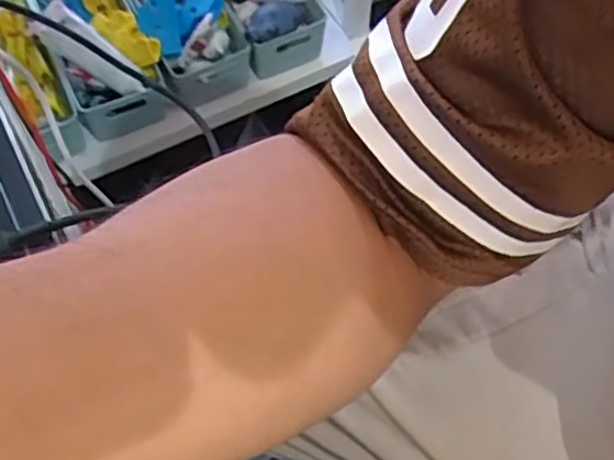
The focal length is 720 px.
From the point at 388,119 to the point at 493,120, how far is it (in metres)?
0.035

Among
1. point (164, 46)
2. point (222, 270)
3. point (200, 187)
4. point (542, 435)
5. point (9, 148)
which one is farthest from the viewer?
point (164, 46)

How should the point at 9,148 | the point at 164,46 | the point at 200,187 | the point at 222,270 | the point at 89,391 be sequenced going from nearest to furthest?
1. the point at 89,391
2. the point at 222,270
3. the point at 200,187
4. the point at 9,148
5. the point at 164,46

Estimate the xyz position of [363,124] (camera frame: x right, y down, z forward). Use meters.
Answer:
(0.019, -0.037, 0.252)

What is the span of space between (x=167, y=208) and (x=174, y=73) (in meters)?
0.656

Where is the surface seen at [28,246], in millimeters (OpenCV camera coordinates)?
(-103, 6, 264)

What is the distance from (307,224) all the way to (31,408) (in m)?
0.109

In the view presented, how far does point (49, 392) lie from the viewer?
16.2 centimetres

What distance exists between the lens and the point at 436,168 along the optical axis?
0.806ft

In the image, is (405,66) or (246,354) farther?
(405,66)

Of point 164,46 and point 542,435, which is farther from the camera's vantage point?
point 164,46

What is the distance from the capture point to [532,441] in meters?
0.418

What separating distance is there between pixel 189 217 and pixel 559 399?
0.921ft

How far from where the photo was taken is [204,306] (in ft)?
0.667

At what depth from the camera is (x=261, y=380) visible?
0.216 meters

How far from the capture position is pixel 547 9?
0.691 feet

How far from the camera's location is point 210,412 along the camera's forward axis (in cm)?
20.2

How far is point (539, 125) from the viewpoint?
22.3cm

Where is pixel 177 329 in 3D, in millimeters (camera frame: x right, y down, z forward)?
(-35, 27, 194)

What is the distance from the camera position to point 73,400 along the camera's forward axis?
167 millimetres

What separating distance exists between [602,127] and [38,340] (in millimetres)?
179

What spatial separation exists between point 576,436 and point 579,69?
10.26 inches
